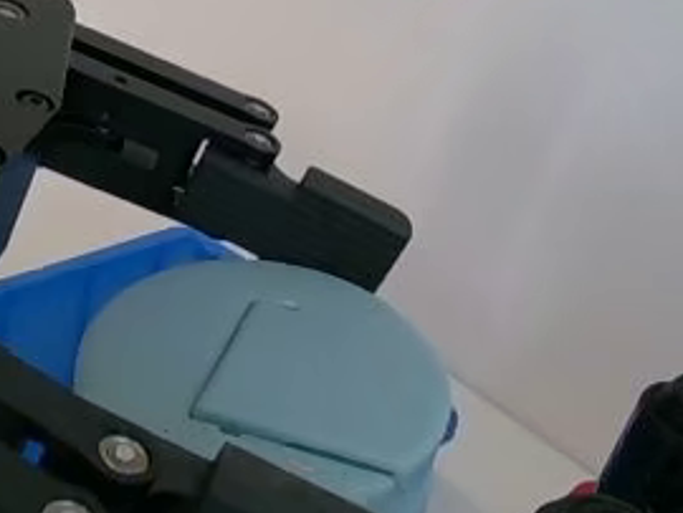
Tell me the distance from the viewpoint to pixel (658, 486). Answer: 12.6 inches.
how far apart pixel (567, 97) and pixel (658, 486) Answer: 9.2 inches.
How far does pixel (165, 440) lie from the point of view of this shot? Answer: 3.8 inches.
